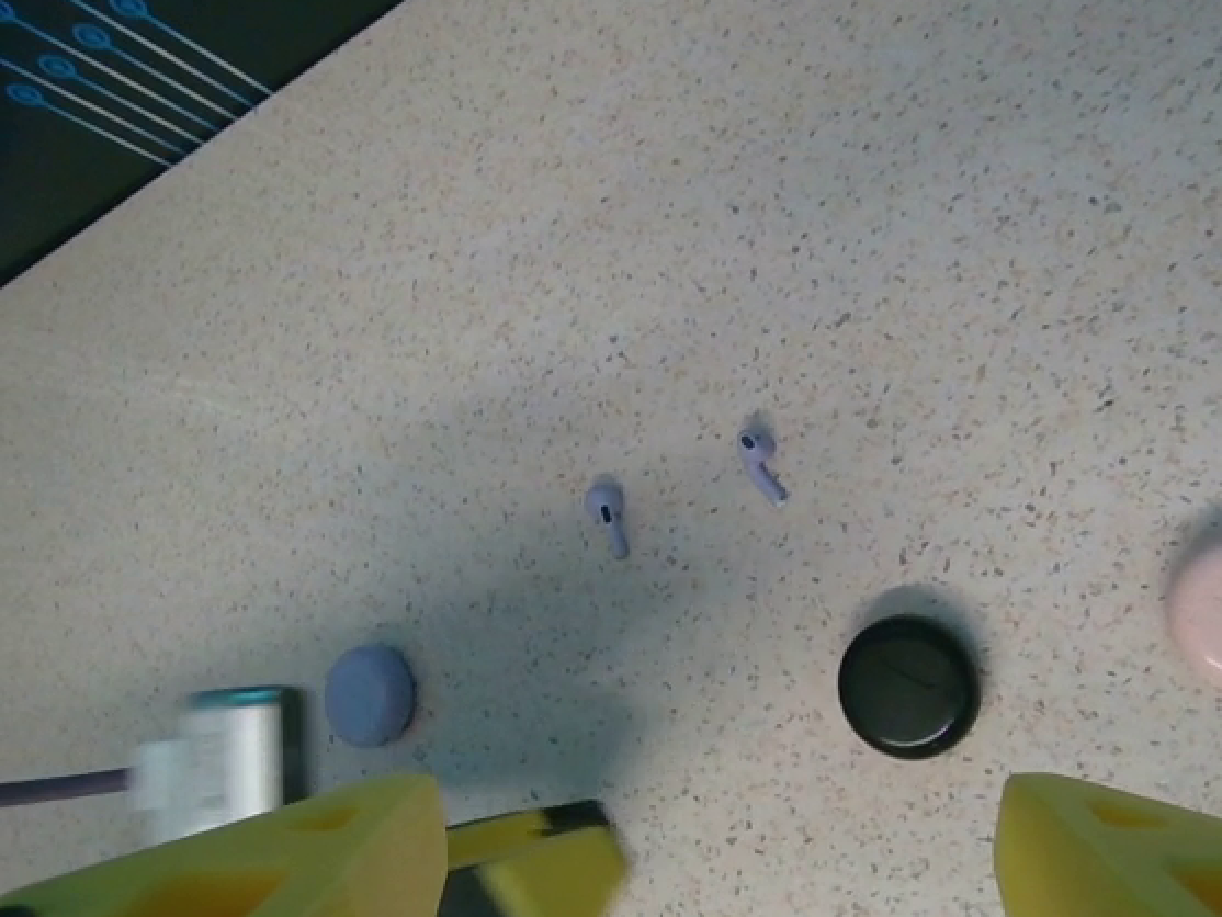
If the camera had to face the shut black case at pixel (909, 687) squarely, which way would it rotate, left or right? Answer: right
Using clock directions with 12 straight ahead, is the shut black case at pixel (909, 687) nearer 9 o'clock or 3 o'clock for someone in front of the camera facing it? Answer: 9 o'clock
